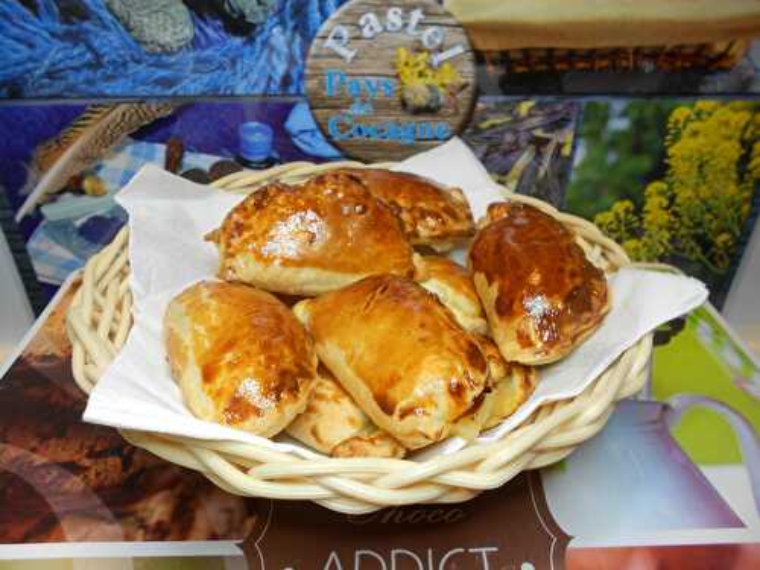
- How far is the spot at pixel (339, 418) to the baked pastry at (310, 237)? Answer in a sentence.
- The baked pastry at (310, 237) lies at a distance from the spot at pixel (339, 418) of about 10.4 cm.
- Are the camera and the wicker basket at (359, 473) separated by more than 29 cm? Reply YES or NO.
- YES
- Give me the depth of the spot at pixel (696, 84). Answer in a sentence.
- Seen from the camera, the spot at pixel (696, 84) lies at a depth of 72.8 cm.
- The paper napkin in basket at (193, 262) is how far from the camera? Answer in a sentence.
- The depth of the paper napkin in basket at (193, 262) is 60.9 cm.
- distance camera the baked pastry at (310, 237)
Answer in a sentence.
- The baked pastry at (310, 237) is at a depth of 55.5 cm.
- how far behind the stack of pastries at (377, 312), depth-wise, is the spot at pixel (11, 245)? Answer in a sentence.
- The depth of the spot at pixel (11, 245) exceeds that of the stack of pastries at (377, 312) by 29.2 cm.
